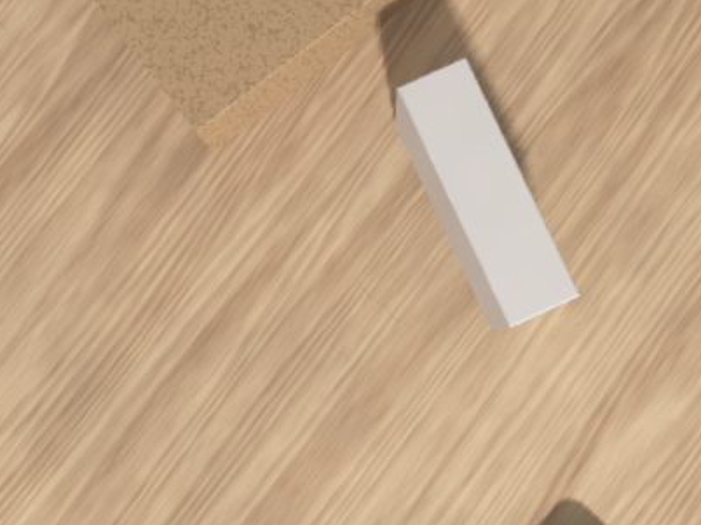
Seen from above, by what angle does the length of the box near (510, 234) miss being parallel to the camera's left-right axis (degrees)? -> 66°.
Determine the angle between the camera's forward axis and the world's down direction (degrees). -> 7°.
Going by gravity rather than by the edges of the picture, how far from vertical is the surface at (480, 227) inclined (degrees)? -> 90°.
